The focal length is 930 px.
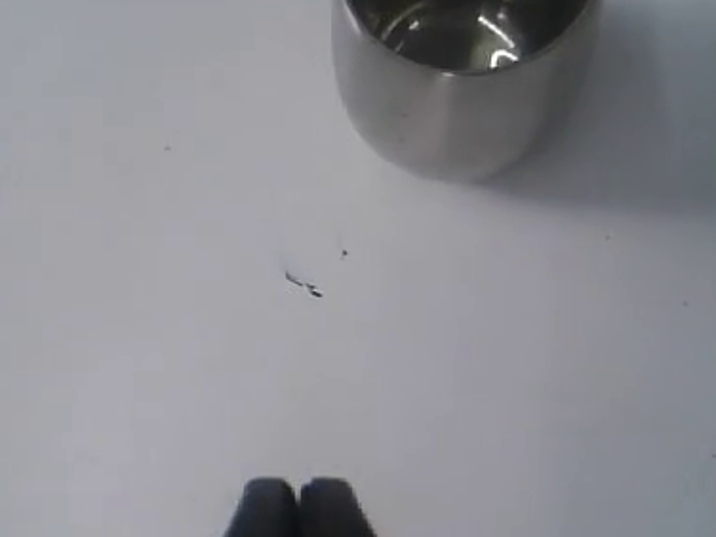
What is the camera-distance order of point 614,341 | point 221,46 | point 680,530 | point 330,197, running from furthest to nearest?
point 221,46
point 330,197
point 614,341
point 680,530

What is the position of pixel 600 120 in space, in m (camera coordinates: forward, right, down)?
(0.313, 0.078, -0.047)

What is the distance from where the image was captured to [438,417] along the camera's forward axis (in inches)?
11.08

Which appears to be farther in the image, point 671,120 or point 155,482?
point 671,120

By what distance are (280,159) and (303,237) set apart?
0.030 metres

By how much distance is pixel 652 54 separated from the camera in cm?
32.1

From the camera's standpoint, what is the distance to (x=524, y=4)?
0.981ft

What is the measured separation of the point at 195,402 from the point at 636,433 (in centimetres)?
13.1

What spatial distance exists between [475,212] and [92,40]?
0.497 feet

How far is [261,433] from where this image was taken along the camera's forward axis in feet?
0.925

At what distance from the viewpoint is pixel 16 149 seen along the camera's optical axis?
323 mm

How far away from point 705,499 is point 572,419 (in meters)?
0.041

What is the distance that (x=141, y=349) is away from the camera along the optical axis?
0.294 metres

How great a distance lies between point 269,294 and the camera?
29.8 centimetres

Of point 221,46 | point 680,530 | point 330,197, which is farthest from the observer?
point 221,46

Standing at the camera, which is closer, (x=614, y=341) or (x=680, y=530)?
(x=680, y=530)

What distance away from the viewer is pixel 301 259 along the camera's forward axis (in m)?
0.302

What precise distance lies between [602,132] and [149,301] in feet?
0.512

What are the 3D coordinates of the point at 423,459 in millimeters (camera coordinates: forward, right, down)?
(277, 19, 56)

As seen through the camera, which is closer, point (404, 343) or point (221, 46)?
point (404, 343)

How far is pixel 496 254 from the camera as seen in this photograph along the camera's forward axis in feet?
0.982

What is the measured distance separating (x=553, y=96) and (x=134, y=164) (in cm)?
14.1

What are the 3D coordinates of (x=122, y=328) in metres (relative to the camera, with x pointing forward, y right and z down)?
(0.297, -0.076, 0.019)
